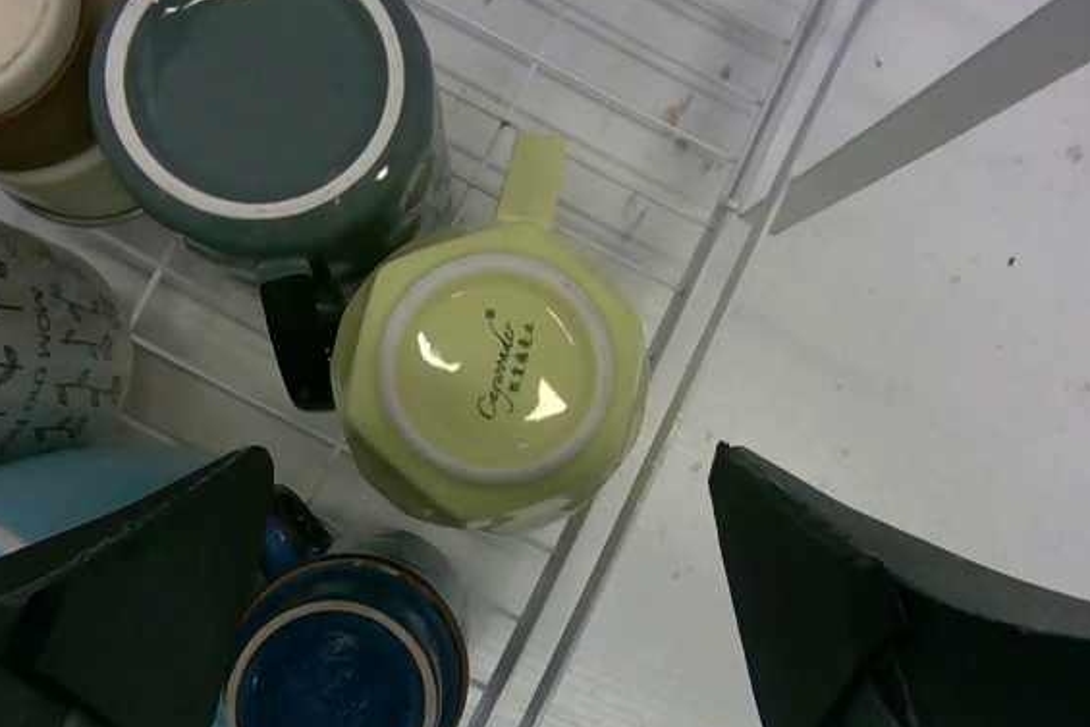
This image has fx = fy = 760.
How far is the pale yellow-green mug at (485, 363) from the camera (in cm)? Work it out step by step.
Real span ≈ 6.5 cm
Edges: (432, 238), (551, 519)
Apparent span = √((551 − 432)² + (519 − 238)²) = 305 px
Distance = focal length × real span ÷ apparent span = 760 × 6.5 ÷ 305 = 16.2 cm
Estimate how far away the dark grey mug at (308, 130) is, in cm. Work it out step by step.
Real span ≈ 7.7 cm
Edges: (179, 233), (424, 40)
Apparent span = √((424 − 179)² + (233 − 40)²) = 312 px
Distance = focal length × real span ÷ apparent span = 760 × 7.7 ÷ 312 = 18.8 cm
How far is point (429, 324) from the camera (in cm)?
15.5
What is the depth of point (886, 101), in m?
0.334
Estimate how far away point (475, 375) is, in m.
0.155
